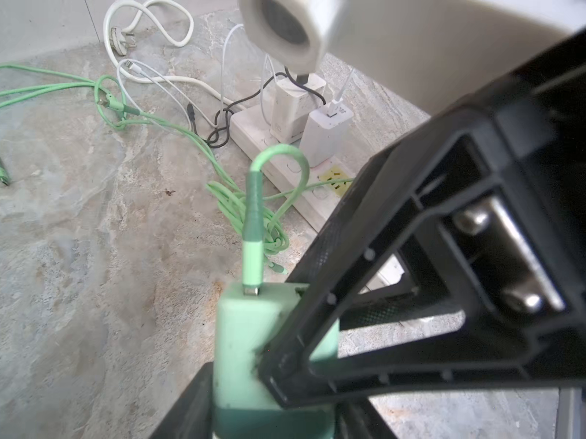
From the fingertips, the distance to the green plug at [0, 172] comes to 31 cm.
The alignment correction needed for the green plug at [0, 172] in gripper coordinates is 26 cm to the left and 3 cm up.
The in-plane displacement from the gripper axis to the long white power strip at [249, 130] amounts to 2 cm to the left and 6 cm up.
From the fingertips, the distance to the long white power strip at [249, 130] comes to 27 cm.
